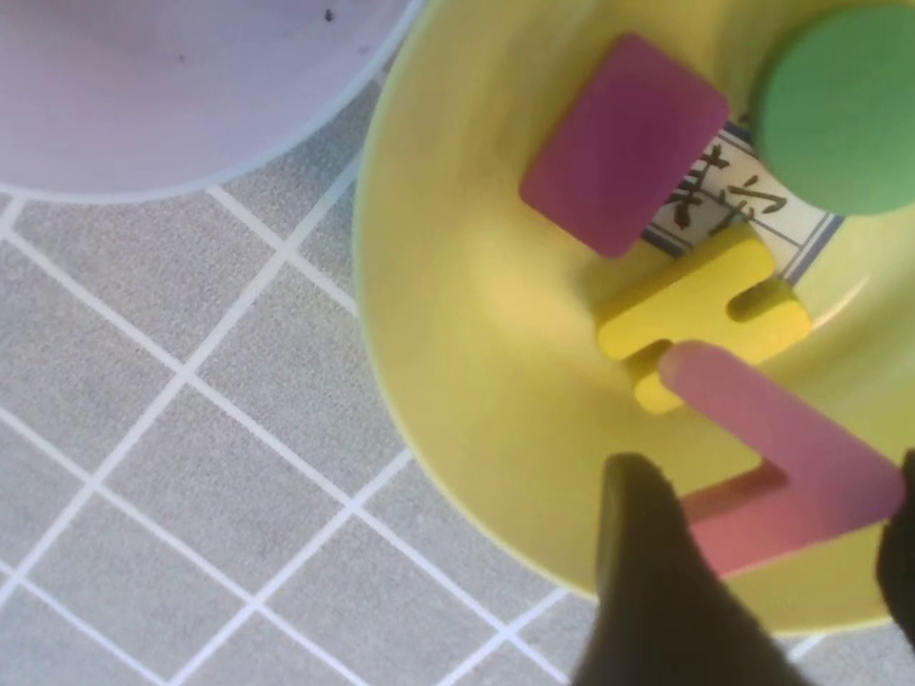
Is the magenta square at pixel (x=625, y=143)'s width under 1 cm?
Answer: no
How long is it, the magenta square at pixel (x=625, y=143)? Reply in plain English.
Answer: 3.3 cm.
